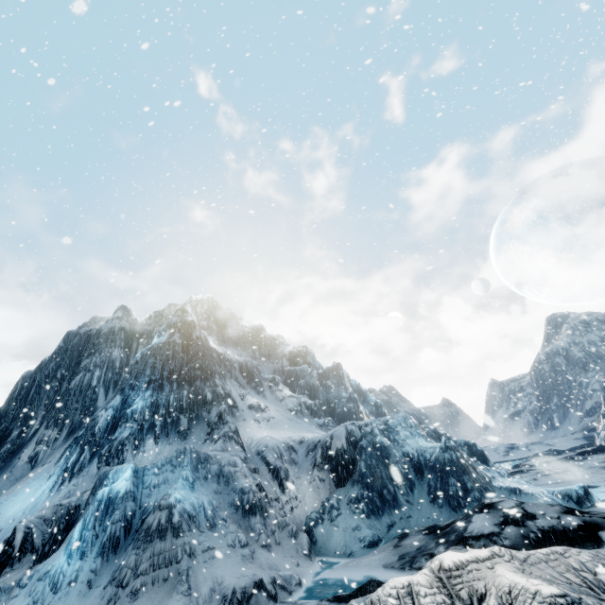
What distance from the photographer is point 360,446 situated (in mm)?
15875

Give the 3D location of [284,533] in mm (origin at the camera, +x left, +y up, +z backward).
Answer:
(741, -9288, -12156)

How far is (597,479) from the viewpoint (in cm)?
1748

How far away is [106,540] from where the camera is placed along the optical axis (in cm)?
1012

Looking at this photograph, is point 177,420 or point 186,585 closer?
point 186,585

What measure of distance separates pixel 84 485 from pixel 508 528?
825 inches

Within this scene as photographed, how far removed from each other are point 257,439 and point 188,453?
7727mm

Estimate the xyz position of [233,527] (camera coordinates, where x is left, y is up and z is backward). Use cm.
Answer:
(249, -818, -1098)

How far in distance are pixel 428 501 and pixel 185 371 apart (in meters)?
19.9

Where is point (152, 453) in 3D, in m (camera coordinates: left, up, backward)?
(9.53, -9.59, -19.25)

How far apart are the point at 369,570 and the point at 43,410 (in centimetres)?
3200

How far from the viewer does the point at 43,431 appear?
86.0 feet

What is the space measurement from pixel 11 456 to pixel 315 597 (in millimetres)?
28966

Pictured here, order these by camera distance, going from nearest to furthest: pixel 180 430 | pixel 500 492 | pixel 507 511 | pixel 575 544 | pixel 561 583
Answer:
pixel 561 583, pixel 575 544, pixel 507 511, pixel 500 492, pixel 180 430

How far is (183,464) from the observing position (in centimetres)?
1275

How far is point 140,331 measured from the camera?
4009cm

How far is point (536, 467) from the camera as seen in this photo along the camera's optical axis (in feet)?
91.8

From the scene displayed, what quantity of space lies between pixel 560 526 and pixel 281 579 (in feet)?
26.0

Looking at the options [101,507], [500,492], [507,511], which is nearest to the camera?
[507,511]

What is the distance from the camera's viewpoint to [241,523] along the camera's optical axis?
11.5 metres

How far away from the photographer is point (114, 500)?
11094mm

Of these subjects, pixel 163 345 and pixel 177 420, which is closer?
pixel 177 420
